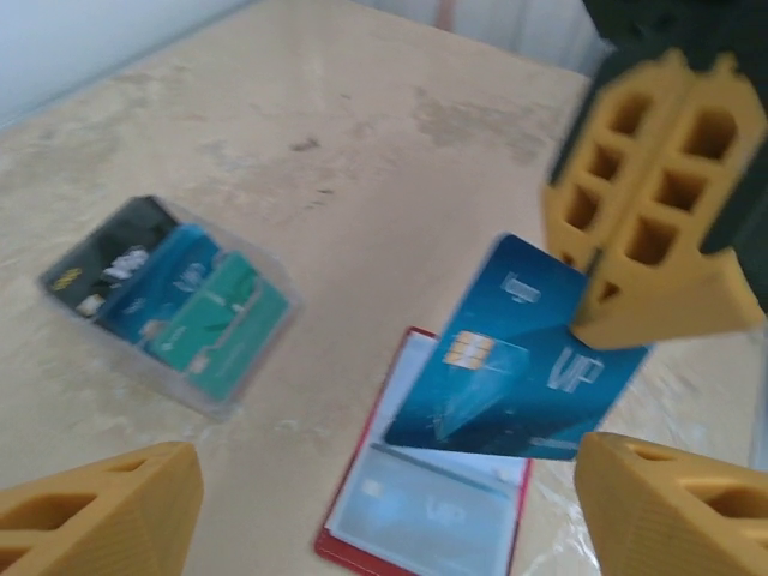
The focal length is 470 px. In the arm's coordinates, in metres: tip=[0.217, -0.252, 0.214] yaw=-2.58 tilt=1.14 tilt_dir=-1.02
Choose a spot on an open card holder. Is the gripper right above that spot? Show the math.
Open card holder: pixel (420, 516)
Where the gripper would land: below the picture
Gap right in the picture ≈ 0.027 m
Gap up in the picture ≈ 0.034 m
Picture right, in the arm's axes = (cos(yaw), sin(yaw)) = (cos(-2.58), sin(-2.58)) = (-0.846, -0.533)
Picture up, in the arm's axes = (-sin(yaw), cos(yaw)) = (0.533, -0.846)
Move = gap right × picture right + gap up × picture up = 0.027 × (-0.846, -0.533) + 0.034 × (0.533, -0.846) = (-0.005, -0.043) m
New position = tip + move = (0.217, -0.252) + (-0.005, -0.043) = (0.212, -0.295) m
Distance to move = √((-0.005)² + (-0.043)²) = 0.043 m
Lined up (within 0.02 m)? 0.043 ≥ 0.02, so no
